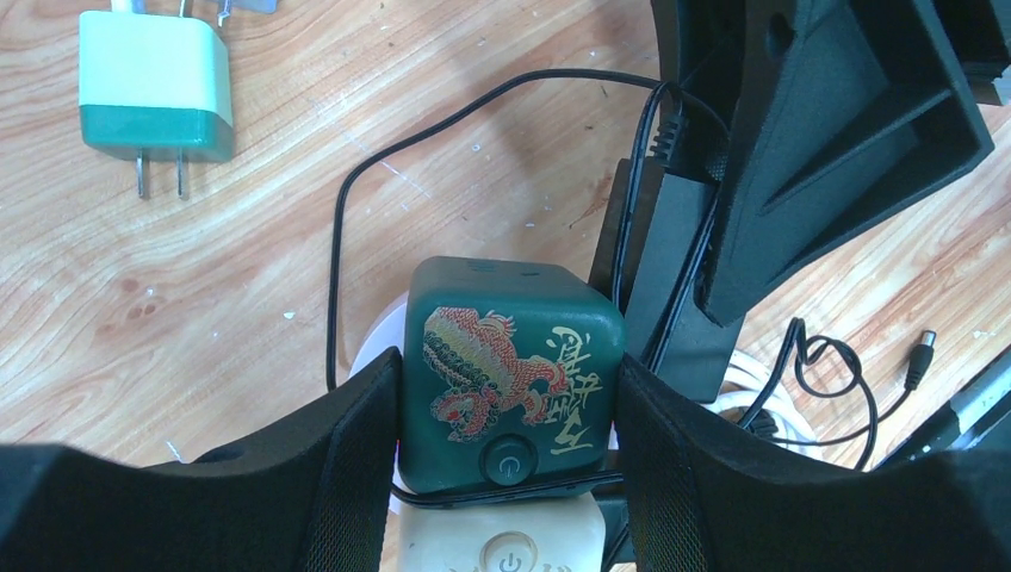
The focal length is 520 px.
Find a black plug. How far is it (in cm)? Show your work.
Location: (920, 356)
Opposite edges: (910, 389), (929, 330)
Span in the image = sqrt((929 - 910)^2 + (389 - 330)^2) = 62 px
Actual span ≈ 3.4 cm
Distance from the camera = focal length * actual span / span in the image = 520 * 3.4 / 62 = 28.5 cm
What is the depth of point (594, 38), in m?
0.230
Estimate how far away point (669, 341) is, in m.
0.154
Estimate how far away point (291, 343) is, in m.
0.208
